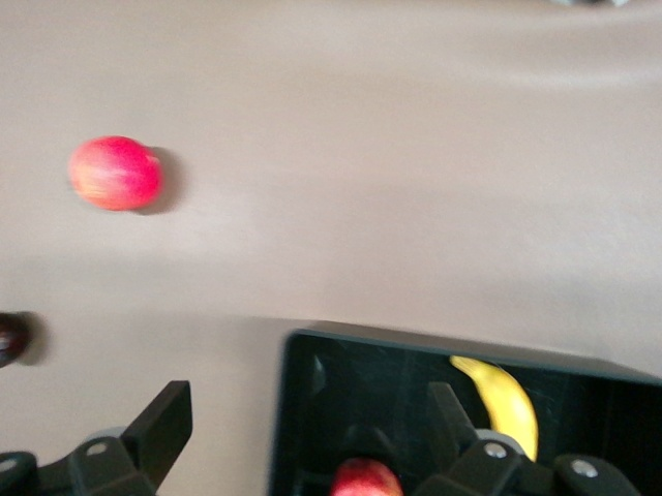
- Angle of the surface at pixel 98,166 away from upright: 82 degrees
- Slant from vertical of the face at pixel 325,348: 86 degrees
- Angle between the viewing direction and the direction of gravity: 7 degrees
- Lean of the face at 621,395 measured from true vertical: 11 degrees
